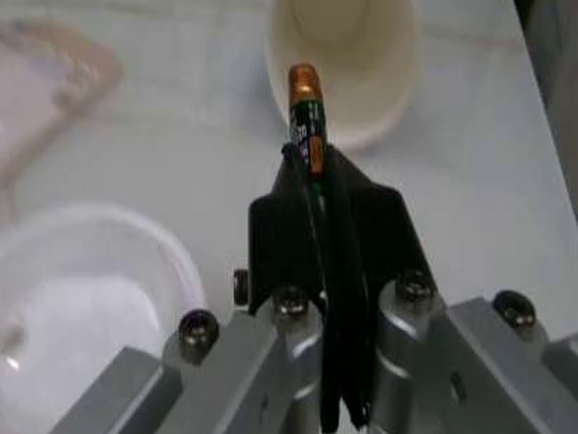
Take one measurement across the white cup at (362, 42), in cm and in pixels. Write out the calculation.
Actual size ≈ 8.7 cm
Endpoints: (266, 42), (417, 42)
Size in pixels = 417 − 266 = 151 px
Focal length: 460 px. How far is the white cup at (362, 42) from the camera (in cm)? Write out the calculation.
Depth = focal length × actual size ÷ size in pixels = 460 × 8.7 ÷ 151 = 26.5 cm
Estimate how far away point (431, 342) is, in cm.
8.4
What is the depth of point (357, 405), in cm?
10.1
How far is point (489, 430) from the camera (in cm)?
7.0
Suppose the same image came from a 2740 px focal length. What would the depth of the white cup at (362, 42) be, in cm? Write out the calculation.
Depth = focal length × actual size ÷ size in pixels = 2740 × 8.7 ÷ 151 = 157.9 cm
